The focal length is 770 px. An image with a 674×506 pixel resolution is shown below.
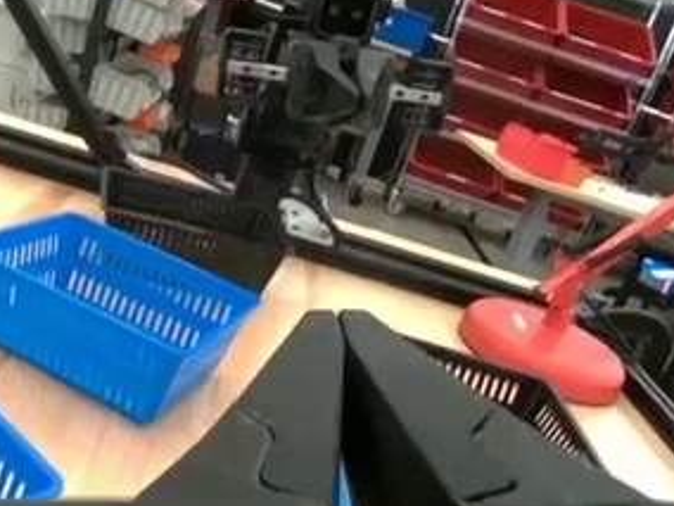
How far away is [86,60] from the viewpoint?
2394 millimetres

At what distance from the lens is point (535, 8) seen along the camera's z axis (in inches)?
149.15

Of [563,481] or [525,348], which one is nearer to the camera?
[563,481]

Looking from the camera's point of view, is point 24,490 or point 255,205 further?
point 255,205

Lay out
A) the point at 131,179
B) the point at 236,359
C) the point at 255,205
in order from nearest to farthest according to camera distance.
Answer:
1. the point at 236,359
2. the point at 131,179
3. the point at 255,205

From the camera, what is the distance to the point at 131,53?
8.577ft

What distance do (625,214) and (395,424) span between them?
2.46 meters

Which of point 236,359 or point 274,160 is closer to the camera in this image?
point 236,359

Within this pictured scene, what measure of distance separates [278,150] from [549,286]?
0.901 feet

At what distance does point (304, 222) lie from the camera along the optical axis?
773 mm

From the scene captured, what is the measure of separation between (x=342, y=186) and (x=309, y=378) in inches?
161.25

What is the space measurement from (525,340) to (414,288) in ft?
0.44

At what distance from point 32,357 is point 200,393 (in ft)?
0.34

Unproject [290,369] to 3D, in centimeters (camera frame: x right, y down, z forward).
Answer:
(-0.5, 1.2, 8.4)

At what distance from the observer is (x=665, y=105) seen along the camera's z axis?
12.785ft

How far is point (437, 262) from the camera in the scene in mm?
828

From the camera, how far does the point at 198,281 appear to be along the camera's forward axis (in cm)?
49.6

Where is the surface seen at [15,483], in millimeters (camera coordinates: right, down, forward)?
(-120, 85, 280)

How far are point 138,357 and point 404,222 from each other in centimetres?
368.2

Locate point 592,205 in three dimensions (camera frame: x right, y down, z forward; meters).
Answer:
(0.748, -0.145, 2.368)

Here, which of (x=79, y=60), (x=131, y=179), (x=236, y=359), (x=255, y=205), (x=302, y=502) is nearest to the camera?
(x=302, y=502)

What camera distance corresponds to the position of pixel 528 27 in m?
3.77

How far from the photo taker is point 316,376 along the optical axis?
8.2 cm
